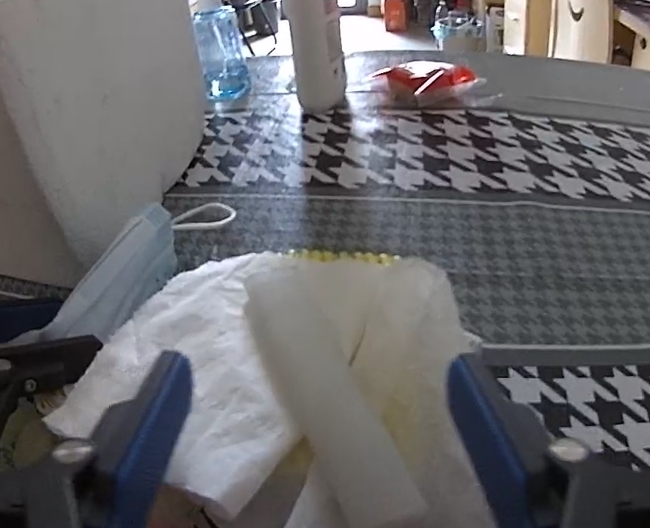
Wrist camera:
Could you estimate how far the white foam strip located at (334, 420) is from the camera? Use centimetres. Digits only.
12.7

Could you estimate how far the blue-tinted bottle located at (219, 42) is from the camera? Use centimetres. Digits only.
37.8

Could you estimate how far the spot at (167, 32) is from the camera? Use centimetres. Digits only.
25.7

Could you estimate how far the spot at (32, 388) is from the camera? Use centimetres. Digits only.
13.5

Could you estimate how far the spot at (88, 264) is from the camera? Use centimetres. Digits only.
22.1

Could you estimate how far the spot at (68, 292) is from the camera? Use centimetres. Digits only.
23.5

